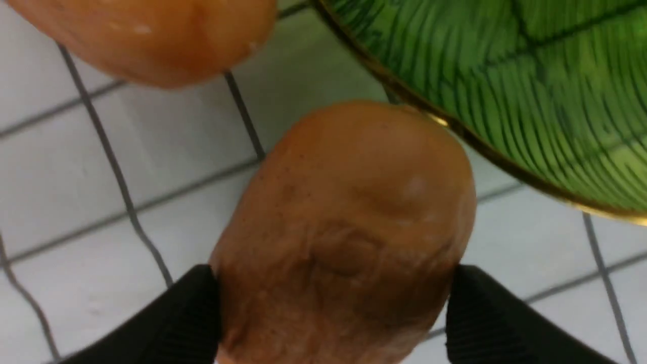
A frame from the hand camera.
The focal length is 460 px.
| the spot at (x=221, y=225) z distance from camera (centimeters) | 15 |
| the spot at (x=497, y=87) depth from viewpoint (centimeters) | 14 |
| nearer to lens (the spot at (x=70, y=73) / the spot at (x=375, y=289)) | spot at (x=375, y=289) |
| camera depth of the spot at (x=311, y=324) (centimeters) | 10 |
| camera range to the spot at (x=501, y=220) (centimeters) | 15 |
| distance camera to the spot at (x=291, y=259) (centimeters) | 10 |
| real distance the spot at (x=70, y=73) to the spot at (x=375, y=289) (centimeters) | 12 |
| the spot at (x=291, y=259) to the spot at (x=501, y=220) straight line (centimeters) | 9 |
